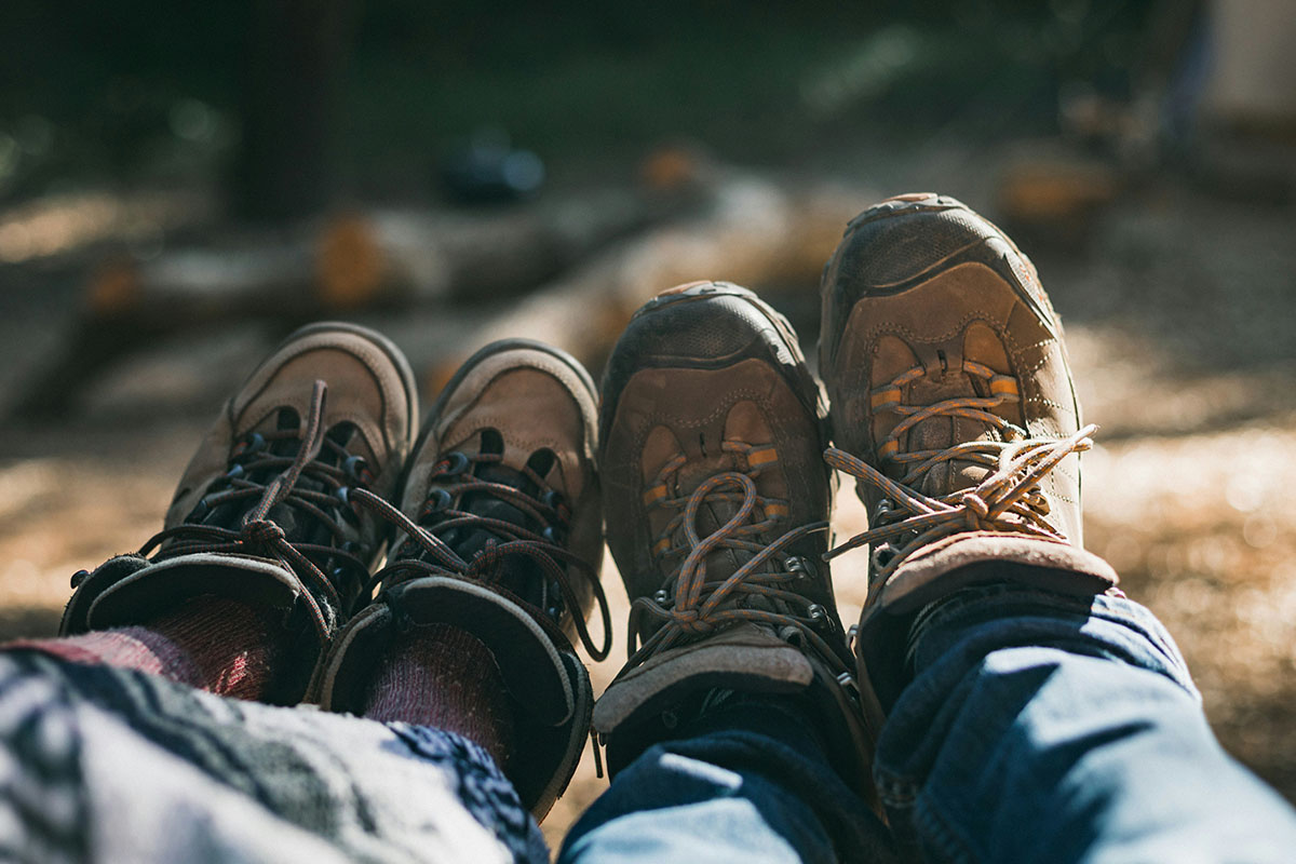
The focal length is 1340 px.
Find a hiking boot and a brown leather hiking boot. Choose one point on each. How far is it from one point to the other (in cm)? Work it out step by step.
Hiking boot: pixel (721, 524), depth ≈ 59.1 cm
Brown leather hiking boot: pixel (947, 416), depth ≈ 58.1 cm
Gap across the image ≈ 10.8 cm
Depth gap = 59.1 − 58.1 = 1.0 cm
Straight-line distance = √(gap across the image² + depth gap²) = √(10.8² + 1.0²) = 10.8 cm
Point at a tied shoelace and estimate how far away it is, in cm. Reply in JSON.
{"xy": [960, 505], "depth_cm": 52.4}
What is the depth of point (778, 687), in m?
0.478
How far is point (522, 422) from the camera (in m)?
0.632
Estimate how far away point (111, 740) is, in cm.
35.9
